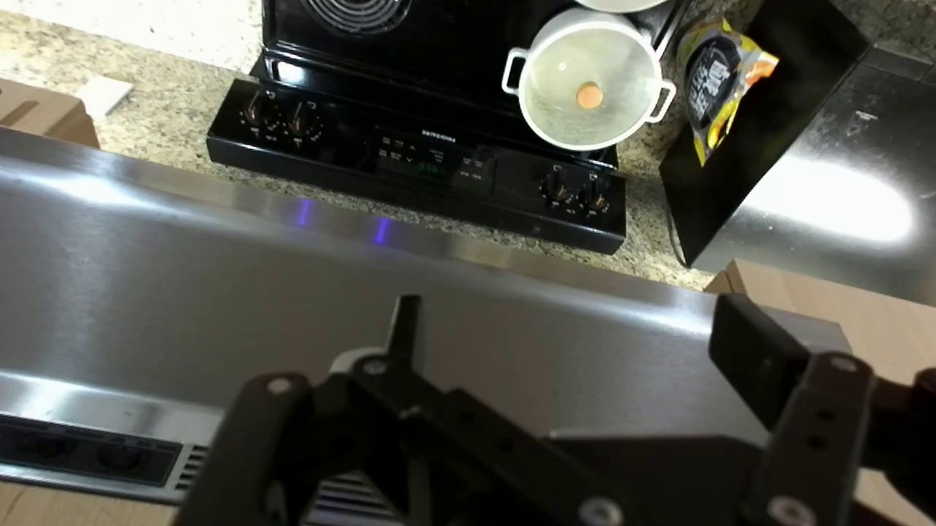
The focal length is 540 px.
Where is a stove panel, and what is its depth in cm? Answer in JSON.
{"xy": [439, 175], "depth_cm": 93.7}
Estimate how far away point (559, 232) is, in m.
0.963
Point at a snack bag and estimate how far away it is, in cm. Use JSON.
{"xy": [713, 80], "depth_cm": 86.4}
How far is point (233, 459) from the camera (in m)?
0.088
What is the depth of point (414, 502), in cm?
9.9
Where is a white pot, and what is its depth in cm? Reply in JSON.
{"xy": [570, 109], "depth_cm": 94.1}
